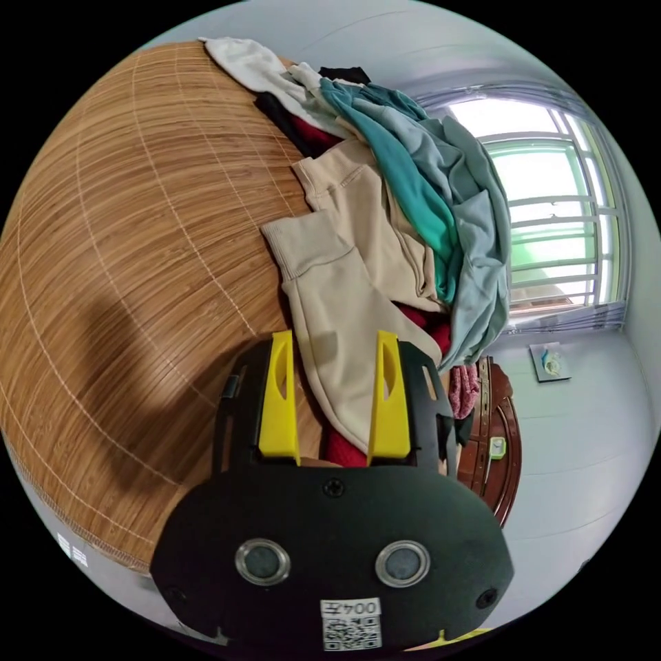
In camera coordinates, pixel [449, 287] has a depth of 18in.
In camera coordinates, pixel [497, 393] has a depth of 75in.
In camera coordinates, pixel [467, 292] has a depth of 17in.
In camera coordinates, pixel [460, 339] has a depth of 21in.
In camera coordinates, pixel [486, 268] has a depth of 16in.
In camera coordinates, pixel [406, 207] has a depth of 15in.
